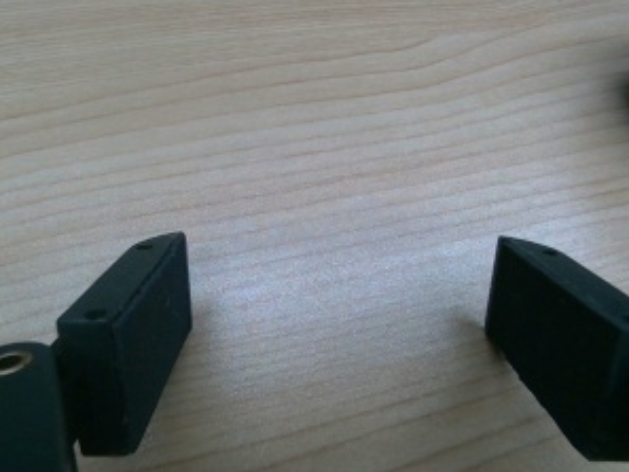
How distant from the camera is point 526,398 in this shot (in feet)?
0.333

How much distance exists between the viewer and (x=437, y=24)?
165 mm

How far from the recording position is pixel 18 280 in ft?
0.356

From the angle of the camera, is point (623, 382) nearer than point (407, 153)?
Yes

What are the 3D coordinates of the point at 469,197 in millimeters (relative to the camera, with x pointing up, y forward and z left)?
(10, 128, -42)

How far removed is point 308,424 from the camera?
97 mm

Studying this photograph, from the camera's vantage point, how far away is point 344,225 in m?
0.122

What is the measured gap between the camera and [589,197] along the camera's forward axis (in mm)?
130

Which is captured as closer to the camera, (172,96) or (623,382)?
(623,382)

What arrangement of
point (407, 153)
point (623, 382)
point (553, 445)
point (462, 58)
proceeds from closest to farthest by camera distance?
point (623, 382) < point (553, 445) < point (407, 153) < point (462, 58)

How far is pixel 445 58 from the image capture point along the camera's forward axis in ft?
0.514

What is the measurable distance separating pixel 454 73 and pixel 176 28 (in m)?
0.096

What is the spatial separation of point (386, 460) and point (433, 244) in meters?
0.053

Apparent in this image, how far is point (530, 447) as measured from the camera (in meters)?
0.097

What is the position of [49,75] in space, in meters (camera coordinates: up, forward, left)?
(0.052, 0.144, 0.085)

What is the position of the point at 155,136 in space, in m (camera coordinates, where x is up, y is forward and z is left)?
(0.029, 0.134, 0.047)

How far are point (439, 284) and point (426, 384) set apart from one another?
2.5 cm

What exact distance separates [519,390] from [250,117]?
102mm

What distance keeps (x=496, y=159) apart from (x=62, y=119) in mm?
129

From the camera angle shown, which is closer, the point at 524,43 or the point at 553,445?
the point at 553,445

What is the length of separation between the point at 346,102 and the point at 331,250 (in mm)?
53

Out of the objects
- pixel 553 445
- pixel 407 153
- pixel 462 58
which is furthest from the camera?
pixel 462 58

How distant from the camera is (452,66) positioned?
15.4 cm
